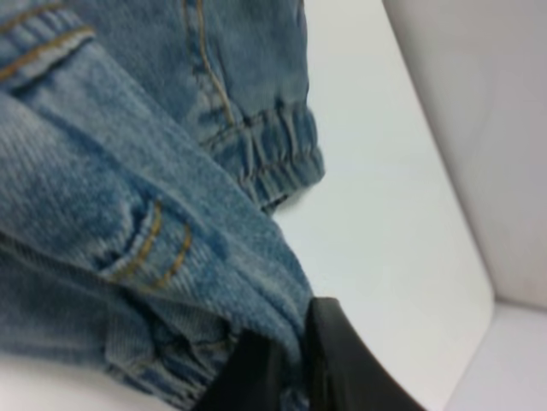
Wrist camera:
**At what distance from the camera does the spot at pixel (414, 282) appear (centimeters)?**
The depth is 36.6 centimeters.

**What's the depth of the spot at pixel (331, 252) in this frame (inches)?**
Its depth is about 12.1 inches.

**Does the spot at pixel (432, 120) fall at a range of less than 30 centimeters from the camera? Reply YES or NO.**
NO

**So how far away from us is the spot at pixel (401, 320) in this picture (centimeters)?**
Estimated at 35.7 centimeters.

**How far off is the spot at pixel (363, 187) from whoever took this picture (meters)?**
I'd estimate 0.324 meters.

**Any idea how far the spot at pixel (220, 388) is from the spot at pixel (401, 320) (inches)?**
About 11.6 inches.

